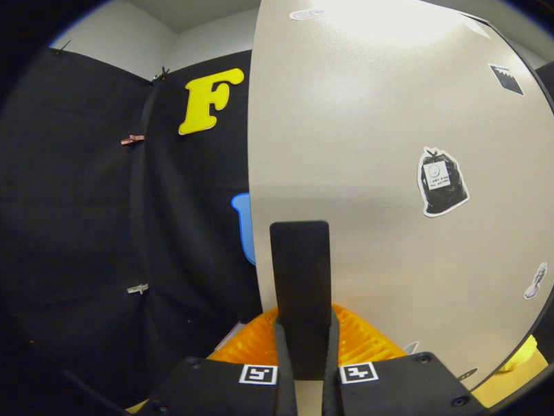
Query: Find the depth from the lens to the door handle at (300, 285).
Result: 0.119 m
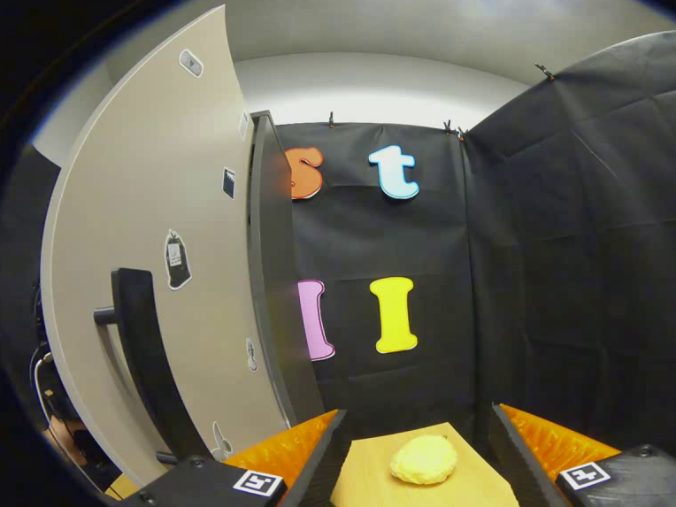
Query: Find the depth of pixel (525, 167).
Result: 0.203 m
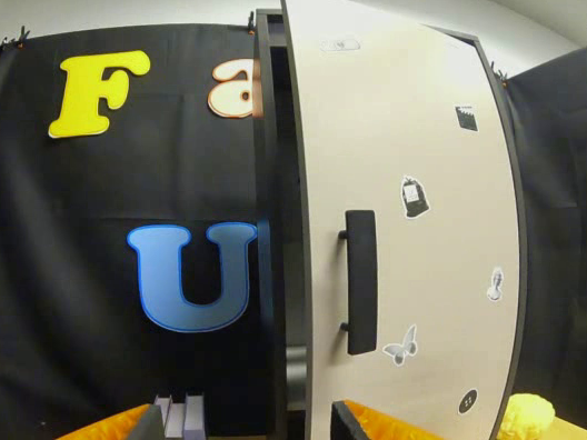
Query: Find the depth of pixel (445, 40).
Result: 0.464 m
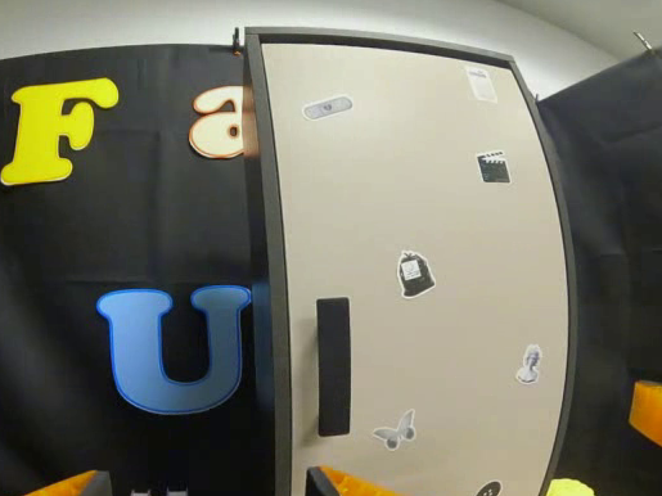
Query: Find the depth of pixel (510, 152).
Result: 0.478 m
